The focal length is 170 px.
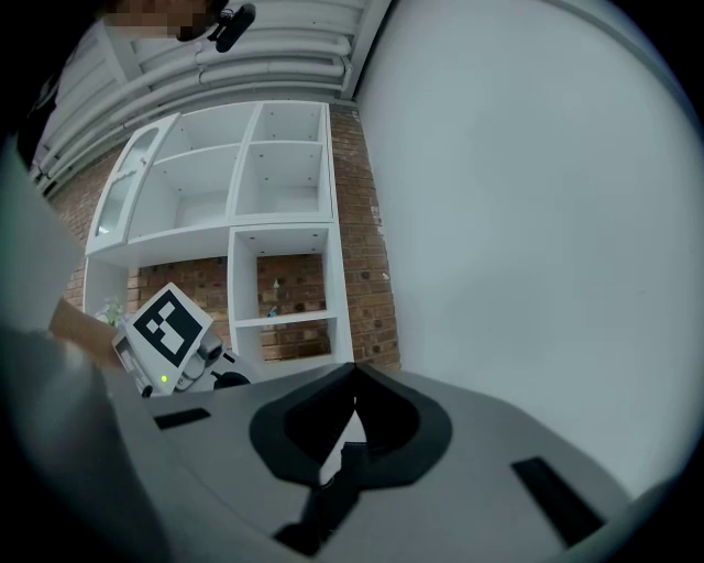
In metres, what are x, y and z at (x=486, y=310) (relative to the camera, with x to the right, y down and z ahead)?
(0.331, 0.070, 0.350)

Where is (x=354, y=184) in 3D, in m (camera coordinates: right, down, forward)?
(0.000, -0.538, 0.830)

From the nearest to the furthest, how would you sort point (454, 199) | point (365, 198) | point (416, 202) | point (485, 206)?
point (485, 206), point (454, 199), point (416, 202), point (365, 198)

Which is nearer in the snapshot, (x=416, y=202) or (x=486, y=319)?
(x=486, y=319)

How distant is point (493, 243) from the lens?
0.324 m

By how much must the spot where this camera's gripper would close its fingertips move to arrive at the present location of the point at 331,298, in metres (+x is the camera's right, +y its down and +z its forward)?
(-0.062, -0.005, 0.382)

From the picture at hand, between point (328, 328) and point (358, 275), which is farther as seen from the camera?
point (358, 275)

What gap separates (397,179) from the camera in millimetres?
658

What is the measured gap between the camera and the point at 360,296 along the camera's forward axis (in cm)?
74.7

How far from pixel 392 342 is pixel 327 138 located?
2.925ft

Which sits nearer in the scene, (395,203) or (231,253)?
(231,253)

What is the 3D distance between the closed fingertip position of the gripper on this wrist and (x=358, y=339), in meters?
0.640

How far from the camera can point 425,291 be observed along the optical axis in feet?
1.874

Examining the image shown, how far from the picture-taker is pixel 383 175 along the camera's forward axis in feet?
2.497

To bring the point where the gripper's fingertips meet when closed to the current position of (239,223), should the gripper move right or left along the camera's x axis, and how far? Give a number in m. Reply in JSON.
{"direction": "left", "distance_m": 0.292}

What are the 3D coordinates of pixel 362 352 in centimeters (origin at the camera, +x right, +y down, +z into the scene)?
(3.4, 31.3, 71.1)

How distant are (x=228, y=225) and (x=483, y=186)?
2.158ft

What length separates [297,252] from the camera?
1.950ft

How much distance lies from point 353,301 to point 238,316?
0.472 metres

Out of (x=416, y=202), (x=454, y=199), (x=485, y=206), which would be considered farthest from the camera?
(x=416, y=202)

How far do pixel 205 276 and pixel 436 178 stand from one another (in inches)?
37.62

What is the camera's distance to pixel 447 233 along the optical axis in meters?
0.456

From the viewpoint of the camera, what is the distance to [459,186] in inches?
15.25

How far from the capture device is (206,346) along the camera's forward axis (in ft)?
0.343

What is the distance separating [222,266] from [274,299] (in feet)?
0.881

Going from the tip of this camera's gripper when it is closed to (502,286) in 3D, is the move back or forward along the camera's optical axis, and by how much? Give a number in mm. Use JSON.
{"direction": "forward", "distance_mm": 203}

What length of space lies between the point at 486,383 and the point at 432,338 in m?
0.236
